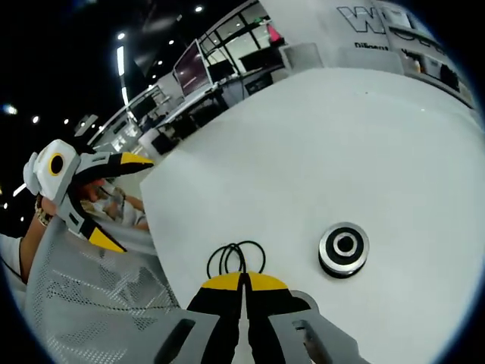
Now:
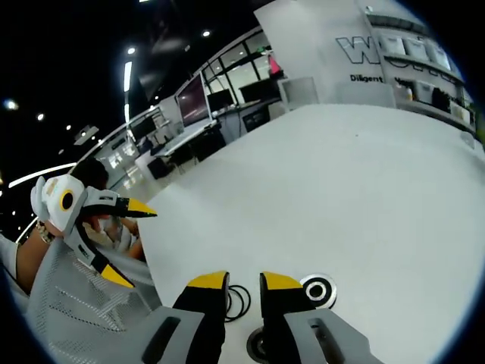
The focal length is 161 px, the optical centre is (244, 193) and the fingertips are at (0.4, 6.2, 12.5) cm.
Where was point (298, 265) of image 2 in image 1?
[320, 217]
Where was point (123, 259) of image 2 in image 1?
[121, 230]
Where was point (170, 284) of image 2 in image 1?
[176, 252]
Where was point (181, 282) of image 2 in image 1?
[188, 251]
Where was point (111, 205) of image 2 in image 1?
[104, 163]
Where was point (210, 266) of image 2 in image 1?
[219, 230]
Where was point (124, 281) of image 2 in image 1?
[116, 247]
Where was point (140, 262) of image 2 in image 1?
[143, 232]
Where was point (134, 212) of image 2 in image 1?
[128, 165]
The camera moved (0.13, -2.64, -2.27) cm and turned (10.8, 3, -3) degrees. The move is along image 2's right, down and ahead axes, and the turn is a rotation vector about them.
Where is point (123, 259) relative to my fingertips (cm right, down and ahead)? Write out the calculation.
In image 1: (121, 230)
Lens distortion: too large to triangulate
Depth ≈ 21.7 cm
Right of the camera ≈ -22.6 cm
Down from the camera ≈ 12.3 cm
From the fingertips = (right, down, depth) − fingertips = (-22.6, 12.3, 21.7) − (0.4, 6.2, 12.5) = (-23.0, 6.1, 9.2) cm
Is that point where the fingertips would close? no
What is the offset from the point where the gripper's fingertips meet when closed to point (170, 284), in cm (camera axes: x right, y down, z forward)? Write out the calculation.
In image 1: (176, 252)
Lens distortion: too large to triangulate
Depth ≈ 19.6 cm
Right of the camera ≈ -11.1 cm
Down from the camera ≈ 13.8 cm
From the fingertips = (right, down, depth) − fingertips = (-11.1, 13.8, 19.6) − (0.4, 6.2, 12.5) = (-11.5, 7.6, 7.1) cm
Is that point where the fingertips would close? no
